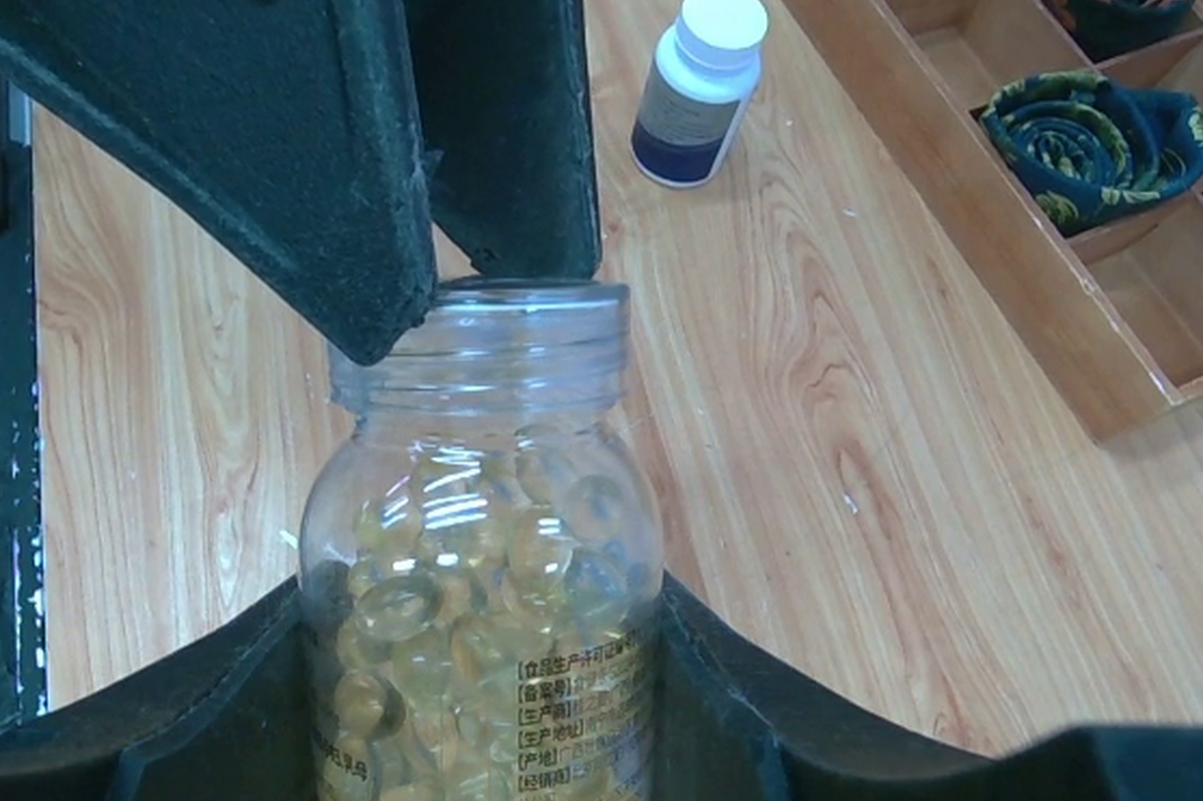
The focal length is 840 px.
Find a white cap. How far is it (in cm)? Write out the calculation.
Position in the image: (720, 26)
Endpoints: (681, 11), (761, 40)
Apparent span = √((761 - 681)² + (40 - 11)²) = 85 px
Actual span ≈ 3.7 cm
Distance from the camera = focal length × actual span / apparent span = 840 × 3.7 / 85 = 36.6 cm
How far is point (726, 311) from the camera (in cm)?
41.7
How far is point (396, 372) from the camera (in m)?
0.094
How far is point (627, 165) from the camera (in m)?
0.442
